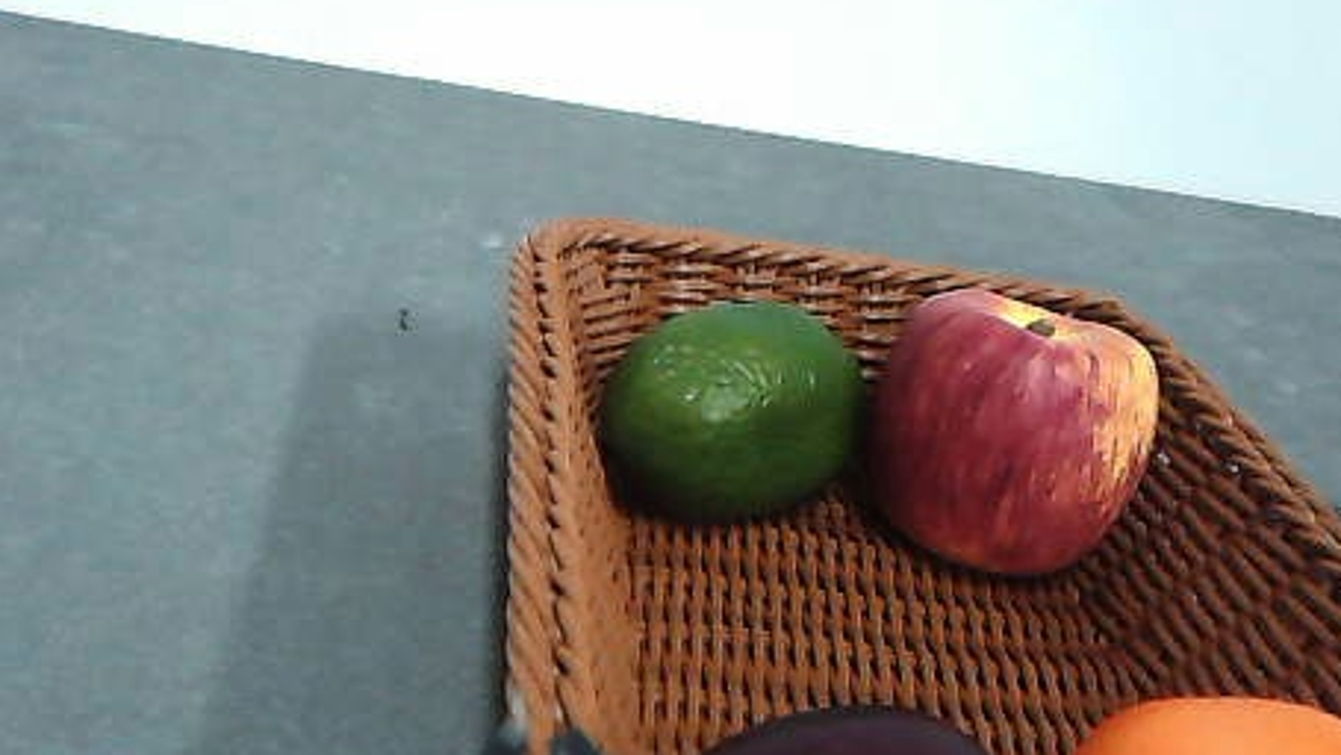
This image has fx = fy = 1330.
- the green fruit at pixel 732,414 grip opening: 71 millimeters
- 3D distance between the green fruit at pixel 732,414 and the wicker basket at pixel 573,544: 94 millimeters
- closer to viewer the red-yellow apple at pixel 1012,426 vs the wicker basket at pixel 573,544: The wicker basket
